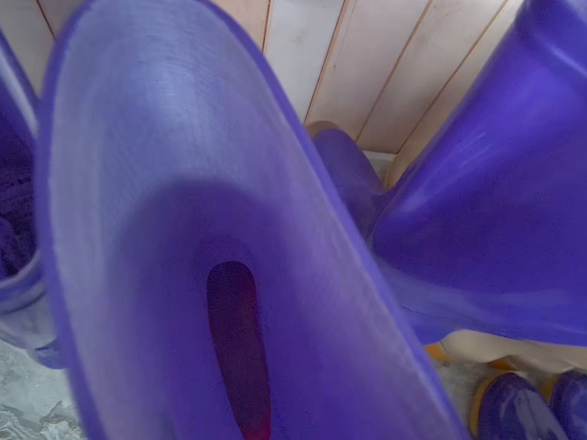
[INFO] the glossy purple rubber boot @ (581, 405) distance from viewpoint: 32.0 centimetres
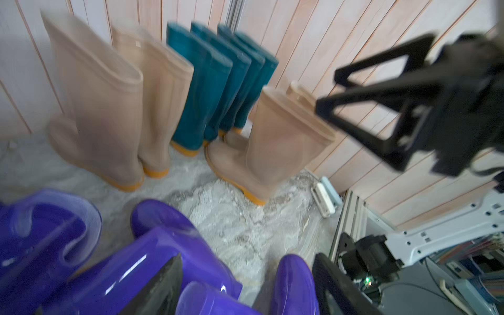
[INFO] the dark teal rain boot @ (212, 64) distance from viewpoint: 35.0 centimetres
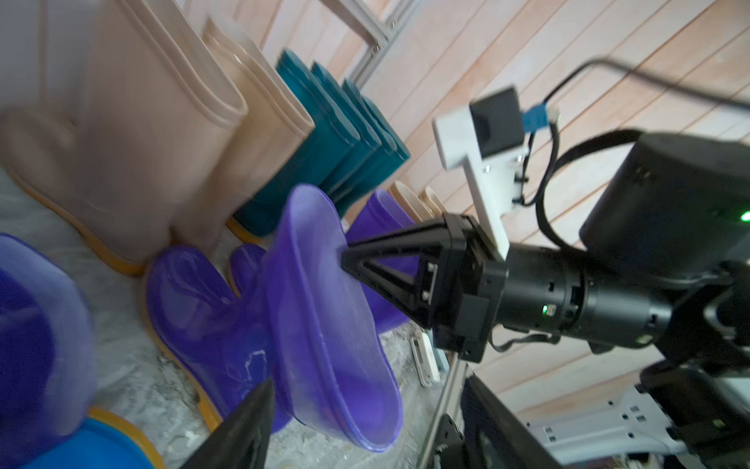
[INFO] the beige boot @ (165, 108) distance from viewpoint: 20.8 centimetres
